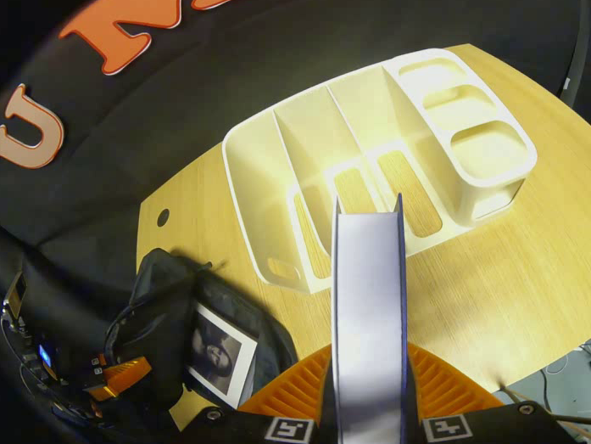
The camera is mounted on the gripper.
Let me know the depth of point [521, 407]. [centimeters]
4.2cm
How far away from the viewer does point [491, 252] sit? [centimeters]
28.7cm
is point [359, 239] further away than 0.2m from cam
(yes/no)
no
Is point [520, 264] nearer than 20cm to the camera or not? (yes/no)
no
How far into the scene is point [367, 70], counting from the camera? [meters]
0.291m
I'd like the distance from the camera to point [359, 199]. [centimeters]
42.3cm
